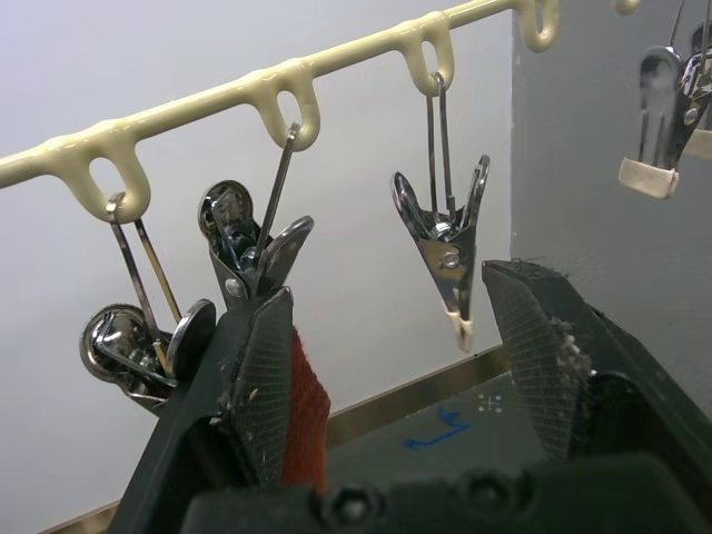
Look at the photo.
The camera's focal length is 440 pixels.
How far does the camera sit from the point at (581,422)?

0.066 meters.

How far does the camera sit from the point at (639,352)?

0.067 meters.

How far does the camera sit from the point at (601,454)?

0.067 meters.

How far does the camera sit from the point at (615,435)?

0.065 meters.

